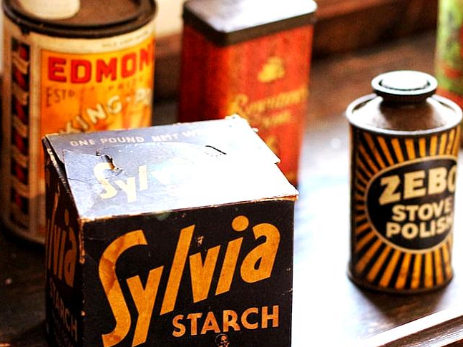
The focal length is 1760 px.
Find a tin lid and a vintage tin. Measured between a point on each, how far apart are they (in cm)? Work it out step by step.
Tin lid: pixel (94, 10), depth ≈ 100.4 cm
Vintage tin: pixel (69, 84), depth ≈ 98.2 cm
Difference across the image ≈ 4.5 cm
Depth difference = 100.4 − 98.2 = 2.2 cm
Total distance = √(difference across the image² + depth difference²) = √(4.5² + 2.2²) = 5.0 cm
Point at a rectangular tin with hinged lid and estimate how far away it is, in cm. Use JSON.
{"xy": [250, 61], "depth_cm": 103.4}
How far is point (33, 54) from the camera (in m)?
0.98
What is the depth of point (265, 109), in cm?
105.8
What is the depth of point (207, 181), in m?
0.88
